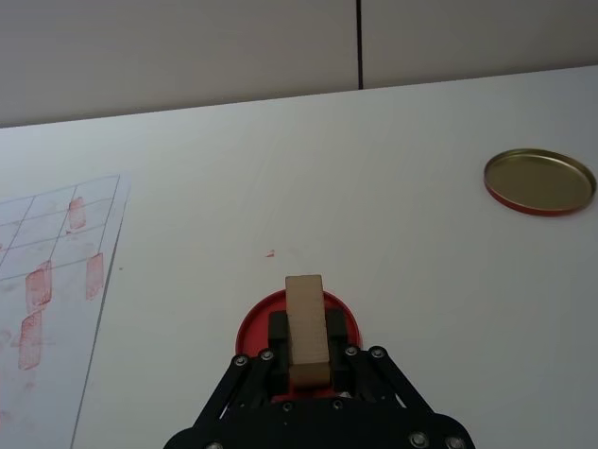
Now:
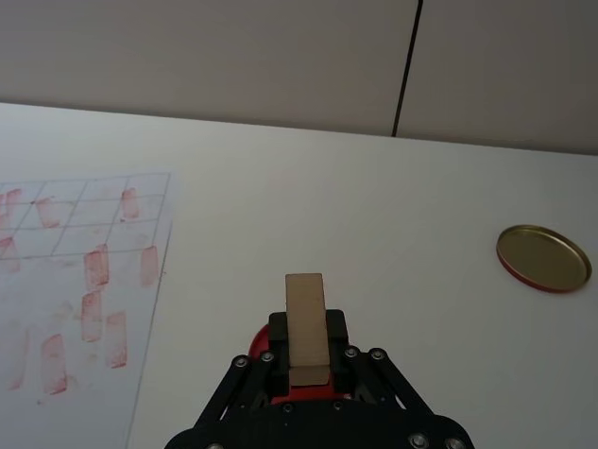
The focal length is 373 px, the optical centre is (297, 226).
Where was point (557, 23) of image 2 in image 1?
out of view
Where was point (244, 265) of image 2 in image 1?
[197, 254]
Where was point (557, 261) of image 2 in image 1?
[559, 182]
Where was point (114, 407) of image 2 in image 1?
[52, 439]
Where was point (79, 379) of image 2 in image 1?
[14, 413]
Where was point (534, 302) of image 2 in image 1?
[537, 232]
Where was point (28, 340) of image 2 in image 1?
out of view
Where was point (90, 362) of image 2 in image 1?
[27, 391]
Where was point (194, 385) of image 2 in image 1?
[143, 397]
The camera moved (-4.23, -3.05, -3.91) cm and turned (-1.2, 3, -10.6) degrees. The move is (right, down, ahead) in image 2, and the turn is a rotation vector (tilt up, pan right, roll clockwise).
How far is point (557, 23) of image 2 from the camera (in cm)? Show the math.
Match in image 1: out of view, so can't triangulate
Depth by eye ≈ 30.8 cm
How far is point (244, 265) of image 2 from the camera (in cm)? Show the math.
Match in image 1: (197, 254)
Lens distortion: small
With the camera's turn undone = (197, 254) rotated by (1.2, -3, 10.6) degrees = (173, 226)
Shift in x = 173 - 244 = -71 px
Pixels from centre = 173 - 297 = -124 px
Depth = (focal length * move right - pixels from centre * move ahead) / shift = (373 * (-4.23) - (-124) * (-3.91)) / (-71) = (-1577.79 - 484.84) / (-71) = -2062.63 / (-71) = 29.1 cm
